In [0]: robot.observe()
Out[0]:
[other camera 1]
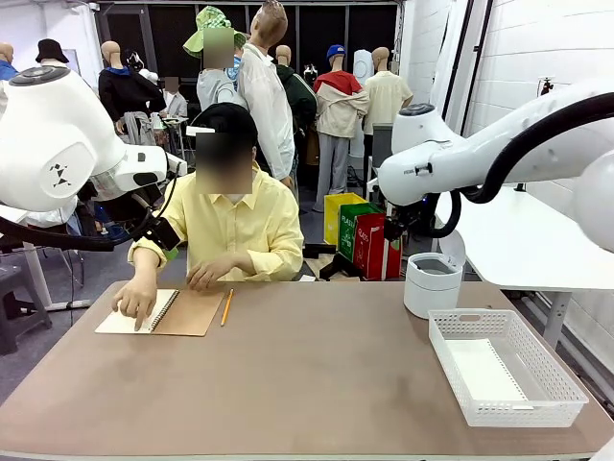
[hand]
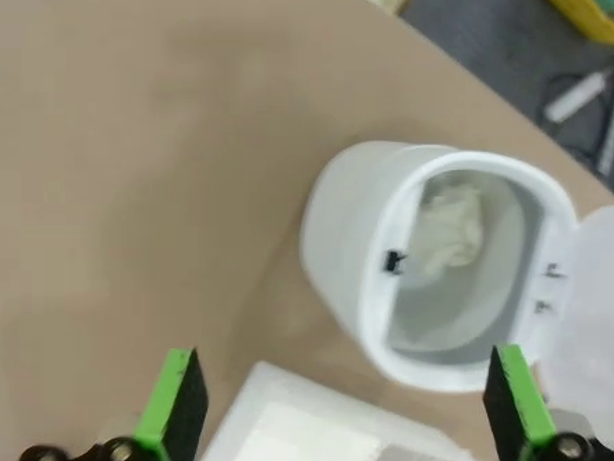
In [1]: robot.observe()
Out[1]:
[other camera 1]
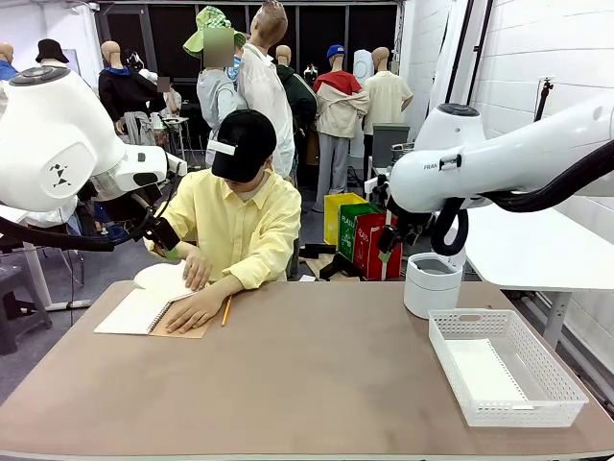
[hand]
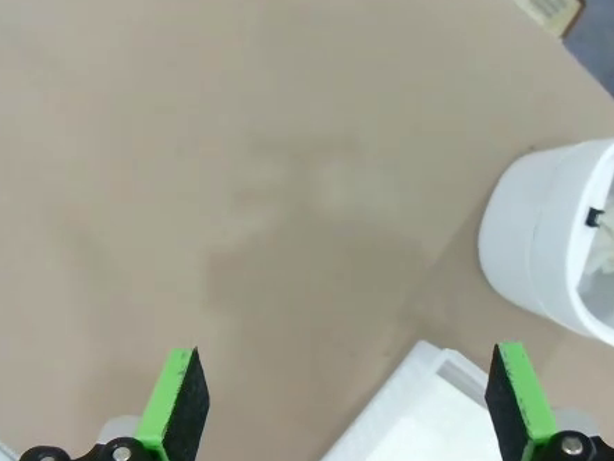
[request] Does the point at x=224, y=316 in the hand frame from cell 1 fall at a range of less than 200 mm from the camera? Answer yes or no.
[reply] No.
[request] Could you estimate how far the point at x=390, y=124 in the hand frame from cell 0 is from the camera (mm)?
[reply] 367
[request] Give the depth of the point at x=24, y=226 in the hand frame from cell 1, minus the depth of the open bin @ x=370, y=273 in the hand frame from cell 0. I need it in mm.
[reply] 130
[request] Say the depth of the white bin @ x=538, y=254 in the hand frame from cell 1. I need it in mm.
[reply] 300
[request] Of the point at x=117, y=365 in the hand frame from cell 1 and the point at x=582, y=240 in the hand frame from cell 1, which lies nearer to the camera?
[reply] point at x=582, y=240 in the hand frame from cell 1
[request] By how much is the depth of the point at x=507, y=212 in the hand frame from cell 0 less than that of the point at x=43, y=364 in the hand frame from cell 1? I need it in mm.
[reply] 55
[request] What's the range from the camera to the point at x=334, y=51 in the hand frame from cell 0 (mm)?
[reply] 347
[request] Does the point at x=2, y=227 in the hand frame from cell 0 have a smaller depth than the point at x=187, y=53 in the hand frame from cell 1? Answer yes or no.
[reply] Yes.
